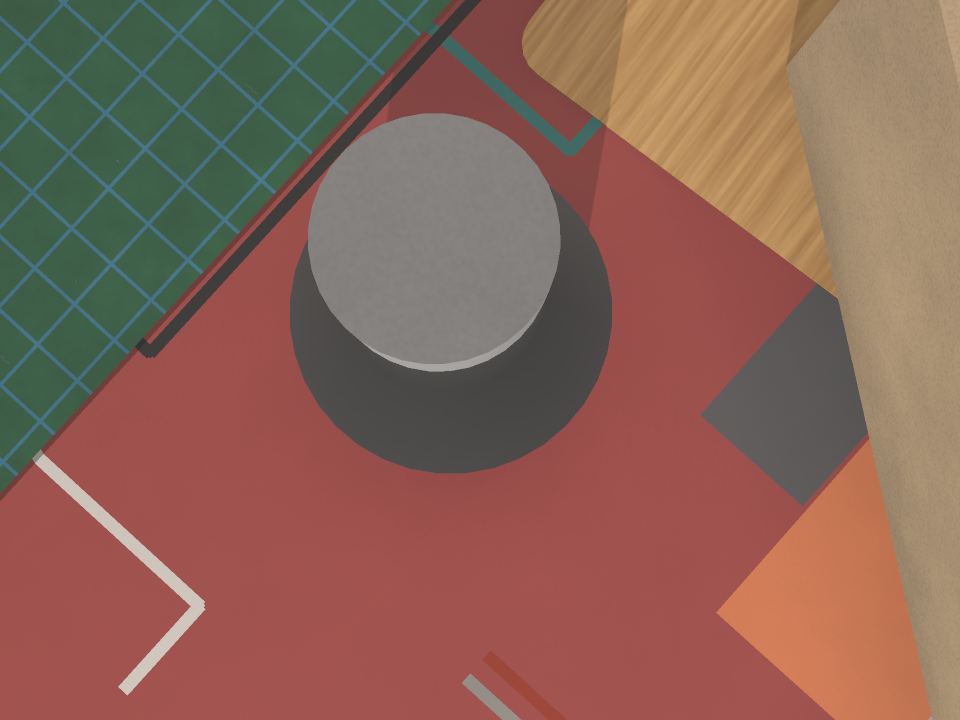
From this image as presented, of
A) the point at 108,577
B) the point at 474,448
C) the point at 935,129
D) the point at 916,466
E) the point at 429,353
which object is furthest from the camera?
the point at 108,577

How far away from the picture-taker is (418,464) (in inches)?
9.92

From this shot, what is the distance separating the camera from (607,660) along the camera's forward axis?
38.9 cm

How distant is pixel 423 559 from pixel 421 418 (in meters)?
0.168

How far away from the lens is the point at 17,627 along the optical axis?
1.280 feet

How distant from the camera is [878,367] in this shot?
0.370 metres

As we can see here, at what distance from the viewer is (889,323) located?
0.353 m

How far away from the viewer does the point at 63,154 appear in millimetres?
1272

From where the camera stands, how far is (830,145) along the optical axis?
0.371 meters

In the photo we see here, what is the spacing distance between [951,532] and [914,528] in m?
0.030

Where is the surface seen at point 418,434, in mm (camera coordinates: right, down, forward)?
(-11, 13, 237)

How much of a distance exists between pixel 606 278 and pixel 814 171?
15.8 cm

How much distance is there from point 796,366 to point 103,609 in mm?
208

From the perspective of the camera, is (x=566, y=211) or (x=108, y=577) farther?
(x=108, y=577)

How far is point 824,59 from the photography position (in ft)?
1.184

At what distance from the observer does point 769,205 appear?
39.6 cm

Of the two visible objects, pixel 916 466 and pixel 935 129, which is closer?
pixel 935 129

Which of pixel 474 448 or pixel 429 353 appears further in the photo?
pixel 474 448

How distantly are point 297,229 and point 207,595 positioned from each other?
10.7 cm

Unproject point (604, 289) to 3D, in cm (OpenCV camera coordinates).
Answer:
(2.3, -1.3, 25.3)

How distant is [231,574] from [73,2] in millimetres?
1019

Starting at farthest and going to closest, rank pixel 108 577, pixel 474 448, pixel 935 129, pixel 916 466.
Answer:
1. pixel 108 577
2. pixel 916 466
3. pixel 935 129
4. pixel 474 448

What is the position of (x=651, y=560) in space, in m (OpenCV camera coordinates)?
(0.049, 0.057, 0.391)
